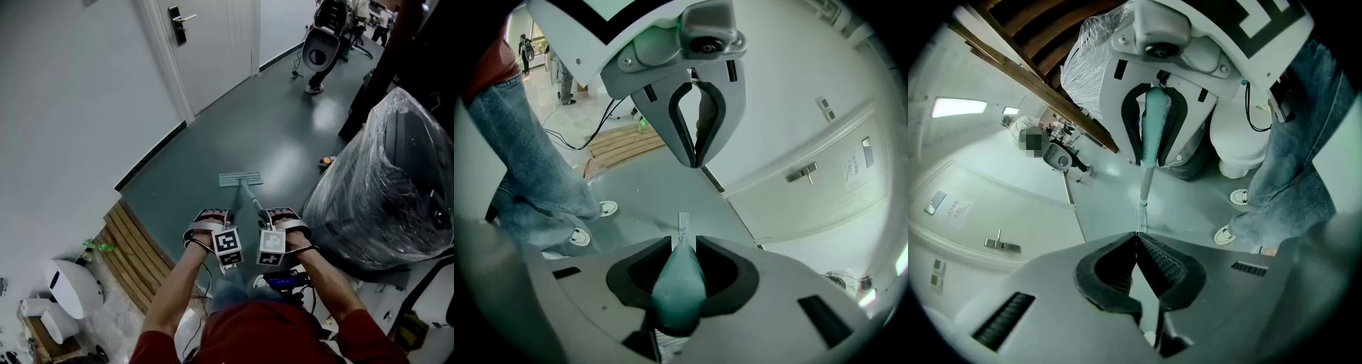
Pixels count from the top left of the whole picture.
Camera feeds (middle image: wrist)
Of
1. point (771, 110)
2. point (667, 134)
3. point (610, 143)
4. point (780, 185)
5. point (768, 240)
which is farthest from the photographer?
point (768, 240)

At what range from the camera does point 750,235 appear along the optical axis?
160.4cm

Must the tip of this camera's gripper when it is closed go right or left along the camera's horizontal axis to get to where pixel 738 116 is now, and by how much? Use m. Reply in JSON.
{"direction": "right", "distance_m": 0.058}

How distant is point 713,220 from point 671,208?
60.3 cm

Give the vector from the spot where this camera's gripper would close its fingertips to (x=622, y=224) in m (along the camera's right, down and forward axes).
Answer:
(-0.502, 0.309, 0.706)

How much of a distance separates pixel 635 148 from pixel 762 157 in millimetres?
1557

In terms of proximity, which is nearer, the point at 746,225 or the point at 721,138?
the point at 721,138

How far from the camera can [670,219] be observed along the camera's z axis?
3.449 feet

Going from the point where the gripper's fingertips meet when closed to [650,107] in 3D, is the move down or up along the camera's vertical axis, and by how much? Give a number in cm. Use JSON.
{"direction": "up", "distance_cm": 11.7}

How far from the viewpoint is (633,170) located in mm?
1069

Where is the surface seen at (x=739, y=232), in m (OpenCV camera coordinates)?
(0.912, 0.788, 1.500)

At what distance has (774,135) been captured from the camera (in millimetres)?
857

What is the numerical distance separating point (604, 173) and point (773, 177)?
1850 mm

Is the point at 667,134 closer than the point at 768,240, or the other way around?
the point at 667,134

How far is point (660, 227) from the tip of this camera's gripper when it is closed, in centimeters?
96.4

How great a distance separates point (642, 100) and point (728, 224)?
5.498ft

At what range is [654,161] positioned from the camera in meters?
1.25

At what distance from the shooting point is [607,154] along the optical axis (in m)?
1.10

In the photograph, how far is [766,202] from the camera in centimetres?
123.5

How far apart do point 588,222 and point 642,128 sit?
1.46m

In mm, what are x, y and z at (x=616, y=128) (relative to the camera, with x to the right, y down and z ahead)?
(-1021, -835, 1425)

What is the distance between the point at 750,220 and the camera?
4.981 ft

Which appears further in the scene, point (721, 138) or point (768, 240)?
point (768, 240)

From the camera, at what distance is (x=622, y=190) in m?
0.93

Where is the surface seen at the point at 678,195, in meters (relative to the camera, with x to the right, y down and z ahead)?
(-0.042, 0.145, 1.219)

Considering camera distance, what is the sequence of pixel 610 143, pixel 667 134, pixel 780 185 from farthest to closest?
pixel 610 143 → pixel 780 185 → pixel 667 134

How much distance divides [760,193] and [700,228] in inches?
36.21
